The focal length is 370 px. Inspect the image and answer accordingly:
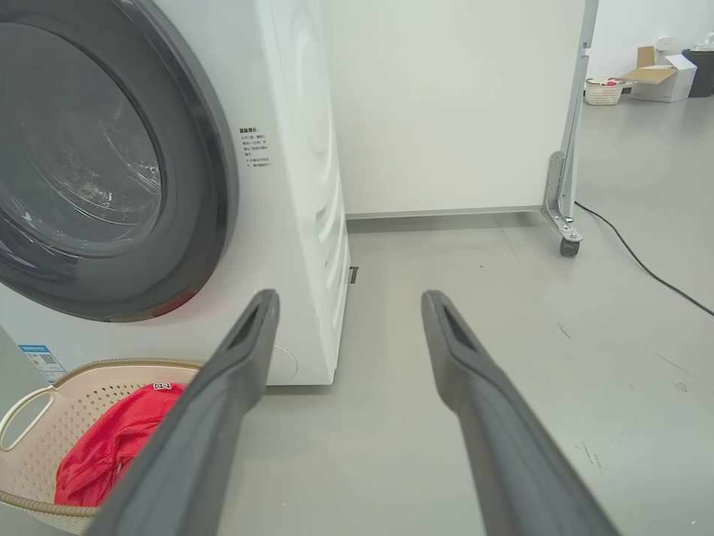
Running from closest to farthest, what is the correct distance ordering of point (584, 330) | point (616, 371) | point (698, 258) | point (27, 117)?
point (27, 117)
point (616, 371)
point (584, 330)
point (698, 258)

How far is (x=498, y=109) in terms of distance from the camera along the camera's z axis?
90.6 cm

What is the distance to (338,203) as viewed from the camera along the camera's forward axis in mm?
791

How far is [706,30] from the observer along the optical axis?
7.638 feet

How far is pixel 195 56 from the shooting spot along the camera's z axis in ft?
1.148

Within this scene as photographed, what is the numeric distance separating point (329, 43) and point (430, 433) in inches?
32.97

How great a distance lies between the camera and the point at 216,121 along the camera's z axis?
363 millimetres

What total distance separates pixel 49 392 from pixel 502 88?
1067 millimetres

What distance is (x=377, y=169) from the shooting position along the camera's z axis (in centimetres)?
101.0

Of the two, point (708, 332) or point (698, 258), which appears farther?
point (698, 258)

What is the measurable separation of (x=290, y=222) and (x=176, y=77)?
19.1 cm

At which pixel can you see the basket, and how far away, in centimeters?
(20, 406), 45.8 centimeters

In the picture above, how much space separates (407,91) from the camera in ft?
2.928

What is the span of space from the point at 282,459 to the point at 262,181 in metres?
0.400

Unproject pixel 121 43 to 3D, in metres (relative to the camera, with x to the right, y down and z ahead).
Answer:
(-0.223, -0.213, 0.326)

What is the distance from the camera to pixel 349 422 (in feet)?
1.907

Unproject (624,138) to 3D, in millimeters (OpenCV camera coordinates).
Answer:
(1235, -598, 1740)

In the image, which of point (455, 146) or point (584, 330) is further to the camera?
point (455, 146)
